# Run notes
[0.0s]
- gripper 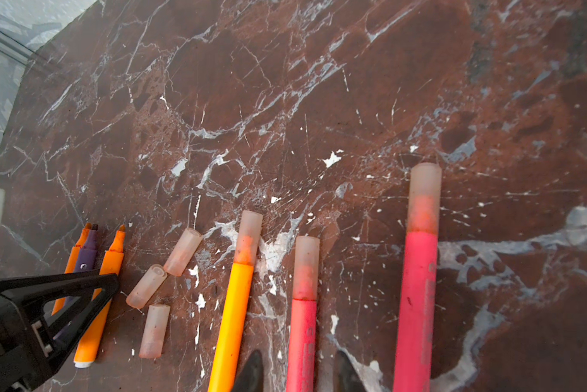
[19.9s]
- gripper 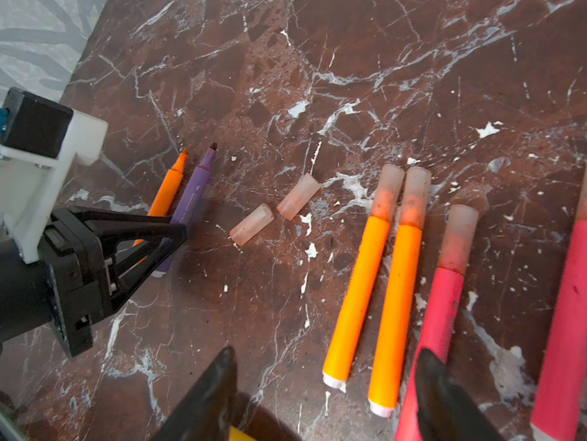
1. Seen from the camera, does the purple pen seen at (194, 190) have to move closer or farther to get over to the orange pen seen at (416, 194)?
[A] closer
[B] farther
[A]
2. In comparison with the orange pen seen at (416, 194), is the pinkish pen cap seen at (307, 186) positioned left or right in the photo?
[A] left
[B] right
[A]
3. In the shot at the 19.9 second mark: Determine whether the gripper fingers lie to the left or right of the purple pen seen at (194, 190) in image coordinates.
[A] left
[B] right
[B]
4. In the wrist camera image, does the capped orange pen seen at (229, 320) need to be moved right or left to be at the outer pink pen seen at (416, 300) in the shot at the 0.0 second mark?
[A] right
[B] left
[A]
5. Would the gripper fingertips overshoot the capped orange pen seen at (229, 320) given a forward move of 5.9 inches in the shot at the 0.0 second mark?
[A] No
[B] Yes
[B]
